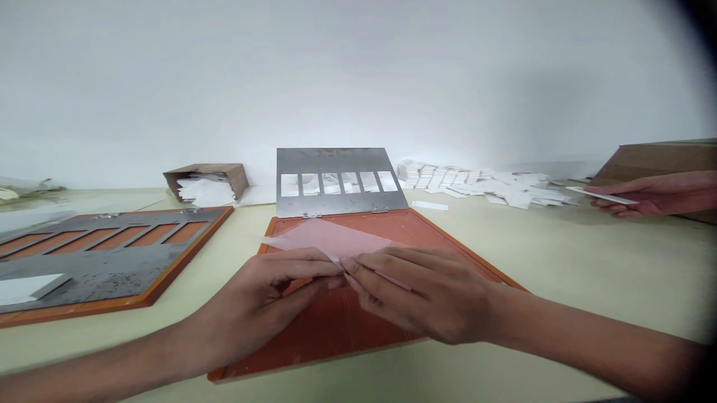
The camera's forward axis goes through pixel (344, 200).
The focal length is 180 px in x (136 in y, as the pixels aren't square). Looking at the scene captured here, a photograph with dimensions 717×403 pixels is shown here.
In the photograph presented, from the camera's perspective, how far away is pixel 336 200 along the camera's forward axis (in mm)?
383

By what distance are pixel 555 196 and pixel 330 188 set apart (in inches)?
24.53

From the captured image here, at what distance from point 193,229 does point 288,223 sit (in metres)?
0.167

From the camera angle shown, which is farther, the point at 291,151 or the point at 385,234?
the point at 291,151

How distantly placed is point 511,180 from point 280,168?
2.336ft

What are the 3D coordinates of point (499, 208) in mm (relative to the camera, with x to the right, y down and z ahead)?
(382, 25, 435)

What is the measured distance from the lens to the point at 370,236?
293 millimetres

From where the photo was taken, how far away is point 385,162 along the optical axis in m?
0.461

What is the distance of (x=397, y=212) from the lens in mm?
385

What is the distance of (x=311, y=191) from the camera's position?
503mm

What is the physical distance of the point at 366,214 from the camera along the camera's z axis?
1.242 ft

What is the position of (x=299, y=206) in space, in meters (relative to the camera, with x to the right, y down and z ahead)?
(-0.094, 0.016, 0.365)

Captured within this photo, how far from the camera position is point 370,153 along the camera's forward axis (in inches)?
18.45

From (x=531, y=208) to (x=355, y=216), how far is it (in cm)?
45.1

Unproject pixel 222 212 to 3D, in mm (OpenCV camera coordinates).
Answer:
(-259, 34, 375)

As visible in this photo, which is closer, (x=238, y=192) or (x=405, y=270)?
(x=405, y=270)

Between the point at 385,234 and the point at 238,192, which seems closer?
the point at 385,234

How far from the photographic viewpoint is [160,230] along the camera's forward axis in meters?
0.313

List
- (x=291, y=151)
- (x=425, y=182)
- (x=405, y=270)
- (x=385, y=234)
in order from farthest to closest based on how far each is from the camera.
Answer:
(x=425, y=182), (x=291, y=151), (x=385, y=234), (x=405, y=270)

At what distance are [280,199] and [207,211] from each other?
16.8 cm

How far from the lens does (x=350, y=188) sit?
0.468 metres

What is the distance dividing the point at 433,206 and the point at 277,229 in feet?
1.195

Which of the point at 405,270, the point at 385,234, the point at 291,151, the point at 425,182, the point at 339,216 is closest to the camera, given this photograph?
the point at 405,270
